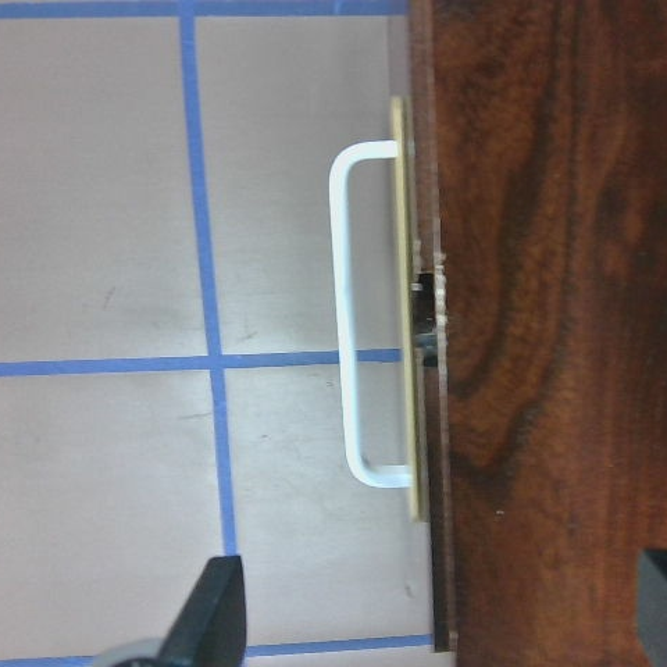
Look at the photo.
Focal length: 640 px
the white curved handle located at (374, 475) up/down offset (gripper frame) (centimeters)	down by 3.0
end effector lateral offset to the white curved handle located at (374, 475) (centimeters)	left by 1.9
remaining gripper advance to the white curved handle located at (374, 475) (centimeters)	15.8
